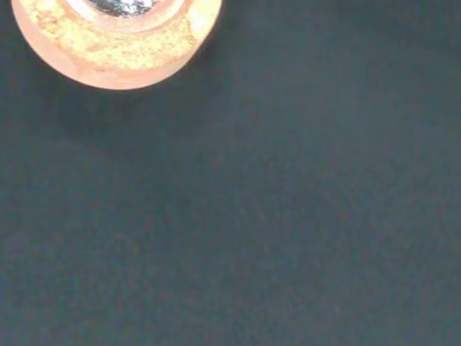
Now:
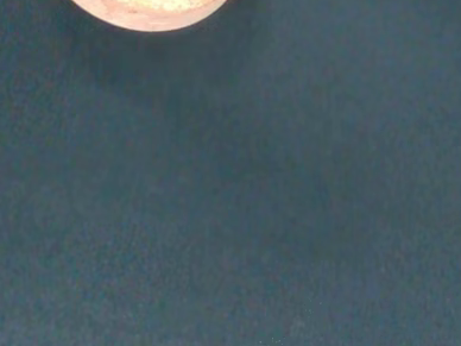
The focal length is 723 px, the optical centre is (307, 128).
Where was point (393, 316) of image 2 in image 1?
out of view
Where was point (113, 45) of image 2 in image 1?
[83, 103]
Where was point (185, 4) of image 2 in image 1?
[149, 63]
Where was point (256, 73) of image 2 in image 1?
[216, 127]
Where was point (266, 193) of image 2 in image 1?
[226, 238]
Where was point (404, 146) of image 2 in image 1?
[355, 193]
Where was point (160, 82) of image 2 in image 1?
[127, 136]
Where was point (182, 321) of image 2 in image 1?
out of view
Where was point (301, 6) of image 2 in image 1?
[257, 66]
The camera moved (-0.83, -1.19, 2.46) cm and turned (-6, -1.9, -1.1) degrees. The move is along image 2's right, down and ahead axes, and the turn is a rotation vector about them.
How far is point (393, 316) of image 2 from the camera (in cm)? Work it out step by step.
In image 1: out of view, so can't triangulate
Depth ≈ 29.4 cm
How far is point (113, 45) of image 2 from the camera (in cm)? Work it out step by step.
In image 1: (83, 103)
Lens distortion: small
Corrected for the turn = (83, 103) rotated by (6, 1.9, 1.1) degrees = (108, 23)
Disparity in y = 23 - 45 = -22 px
Pixels from centre = 23 - 128 = -105 px
Depth = (focal length · move down - pixels from centre · move ahead) / disparity = (723 · (-1.19) - (-105) · 2.46) / (-22) = (-860.37 - (-258.3)) / (-22) = -602.07 / (-22) = 27.4 cm
